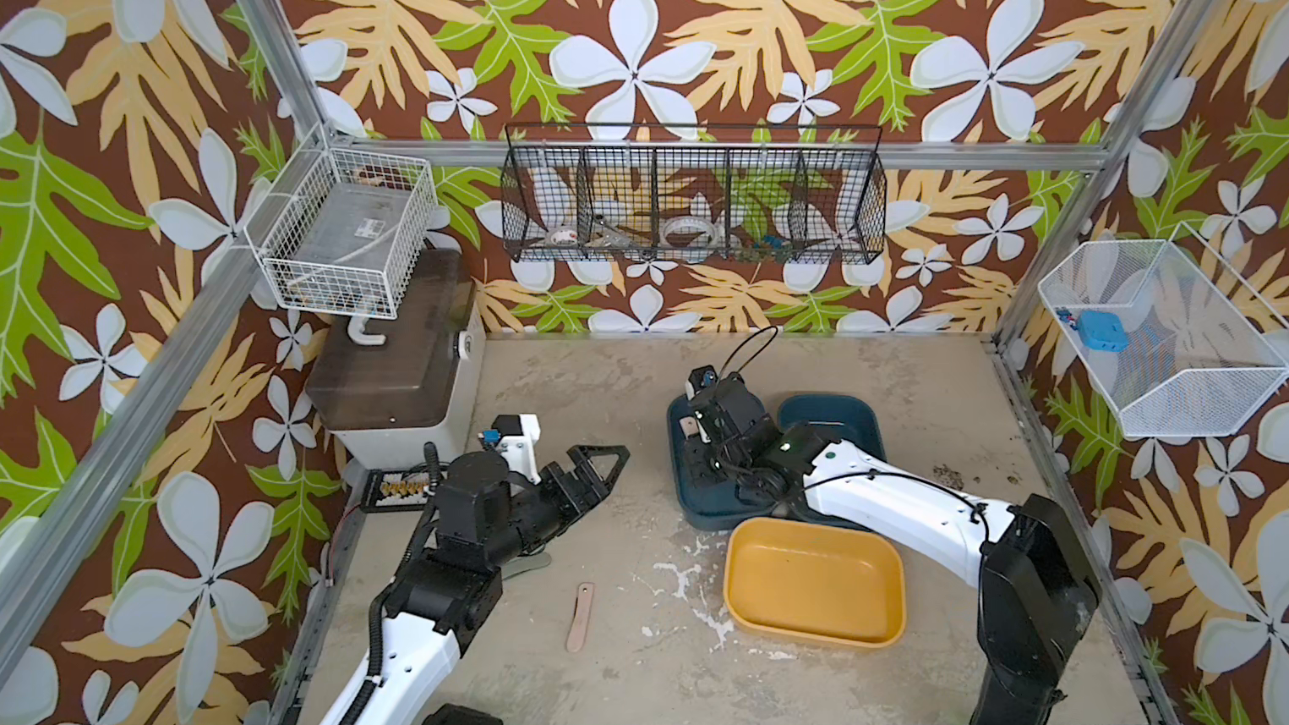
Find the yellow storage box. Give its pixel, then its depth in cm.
(835, 585), 89.9 cm
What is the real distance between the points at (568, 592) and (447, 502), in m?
0.39
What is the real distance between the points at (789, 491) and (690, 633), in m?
0.36
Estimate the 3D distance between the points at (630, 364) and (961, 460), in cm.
61.5
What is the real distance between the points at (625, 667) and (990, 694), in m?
0.45
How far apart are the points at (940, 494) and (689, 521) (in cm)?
49.9
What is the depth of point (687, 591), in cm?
90.4
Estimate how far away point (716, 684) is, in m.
0.83
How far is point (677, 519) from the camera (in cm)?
97.5
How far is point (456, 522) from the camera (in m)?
0.56
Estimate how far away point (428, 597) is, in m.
0.54
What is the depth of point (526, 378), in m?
1.17
